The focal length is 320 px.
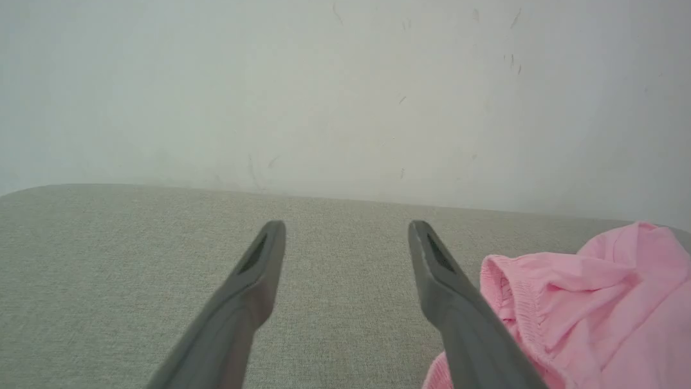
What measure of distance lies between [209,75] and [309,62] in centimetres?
14.7

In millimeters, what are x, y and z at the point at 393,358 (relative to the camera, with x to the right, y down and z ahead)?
(32, 110, 214)

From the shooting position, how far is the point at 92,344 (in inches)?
8.06

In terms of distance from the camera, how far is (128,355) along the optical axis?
20.1 cm

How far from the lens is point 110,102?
0.48 m

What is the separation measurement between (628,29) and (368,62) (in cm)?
41.9

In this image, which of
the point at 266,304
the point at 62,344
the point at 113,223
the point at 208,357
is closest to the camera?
the point at 208,357

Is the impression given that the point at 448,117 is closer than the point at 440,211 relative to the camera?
No

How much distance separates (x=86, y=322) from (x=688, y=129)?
3.034ft

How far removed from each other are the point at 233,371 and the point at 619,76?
27.20 inches

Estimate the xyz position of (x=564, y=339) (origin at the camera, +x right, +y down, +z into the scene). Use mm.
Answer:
(161, 107, 227)

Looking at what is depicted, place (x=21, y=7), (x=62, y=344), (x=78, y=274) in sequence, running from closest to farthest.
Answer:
1. (x=62, y=344)
2. (x=78, y=274)
3. (x=21, y=7)

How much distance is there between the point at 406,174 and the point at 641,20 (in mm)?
444

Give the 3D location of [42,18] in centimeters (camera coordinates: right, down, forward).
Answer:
(-40.8, -23.7, 41.5)

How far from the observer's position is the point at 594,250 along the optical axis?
0.30 meters

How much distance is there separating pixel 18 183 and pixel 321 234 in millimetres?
565

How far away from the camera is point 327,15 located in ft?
1.43

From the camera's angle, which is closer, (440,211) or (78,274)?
(78,274)

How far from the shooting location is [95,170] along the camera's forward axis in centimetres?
53.1

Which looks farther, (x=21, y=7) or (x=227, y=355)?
(x=21, y=7)

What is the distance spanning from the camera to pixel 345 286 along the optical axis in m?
0.27

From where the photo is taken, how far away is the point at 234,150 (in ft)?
1.74

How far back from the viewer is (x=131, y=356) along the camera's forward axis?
7.88 inches
